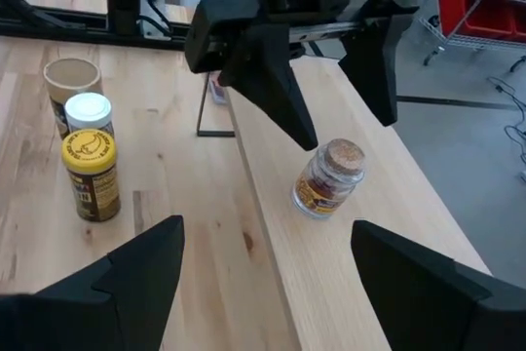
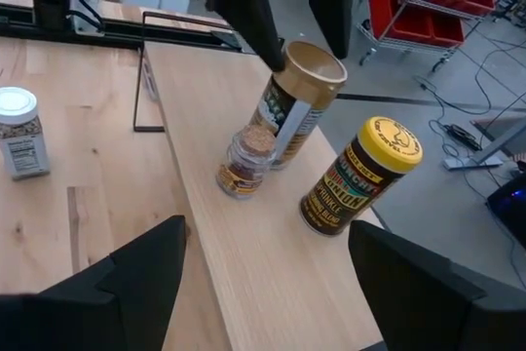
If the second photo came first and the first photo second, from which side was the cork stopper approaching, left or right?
left
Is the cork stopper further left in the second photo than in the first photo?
yes
